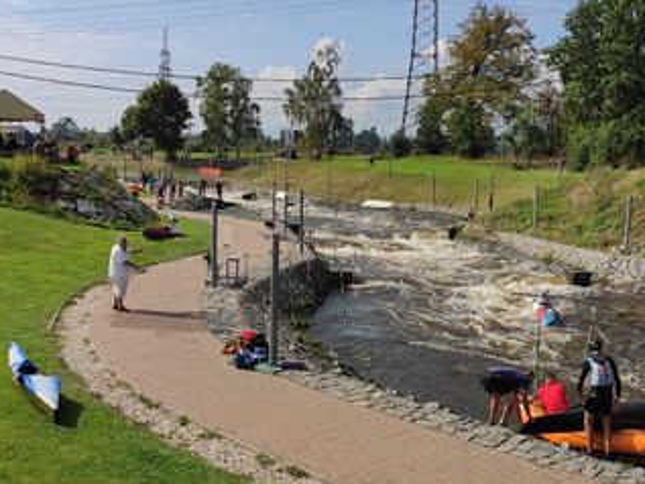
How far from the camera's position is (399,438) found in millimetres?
10649

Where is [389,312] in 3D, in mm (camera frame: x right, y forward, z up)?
(1830, 22873, -1904)

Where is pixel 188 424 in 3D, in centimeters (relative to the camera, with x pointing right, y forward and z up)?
(-170, 1089, -232)

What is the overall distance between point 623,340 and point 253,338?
10.3 metres

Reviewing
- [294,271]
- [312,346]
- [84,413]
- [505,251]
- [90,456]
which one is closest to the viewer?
[90,456]

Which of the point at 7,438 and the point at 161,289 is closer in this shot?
the point at 7,438

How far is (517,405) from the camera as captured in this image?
44.2 feet

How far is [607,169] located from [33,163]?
25.5 metres

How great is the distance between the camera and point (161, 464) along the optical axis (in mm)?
9161

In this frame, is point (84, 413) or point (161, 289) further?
point (161, 289)

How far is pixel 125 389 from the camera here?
12.3 metres

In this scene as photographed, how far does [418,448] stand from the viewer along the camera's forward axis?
10.3 meters

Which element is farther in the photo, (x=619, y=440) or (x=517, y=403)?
(x=517, y=403)

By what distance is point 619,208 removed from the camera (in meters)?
34.5

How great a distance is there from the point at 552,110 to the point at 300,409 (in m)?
63.5

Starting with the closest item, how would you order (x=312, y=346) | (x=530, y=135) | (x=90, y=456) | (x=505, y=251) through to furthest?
(x=90, y=456) → (x=312, y=346) → (x=505, y=251) → (x=530, y=135)

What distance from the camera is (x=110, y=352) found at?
14286 millimetres

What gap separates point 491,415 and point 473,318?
8.97m

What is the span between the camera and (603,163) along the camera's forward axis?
47895 millimetres

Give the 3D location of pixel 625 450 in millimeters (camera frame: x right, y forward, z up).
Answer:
(4183, 11428, -2879)

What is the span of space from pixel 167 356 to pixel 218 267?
844 centimetres

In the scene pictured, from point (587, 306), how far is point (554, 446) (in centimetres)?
1492

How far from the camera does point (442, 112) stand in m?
76.6
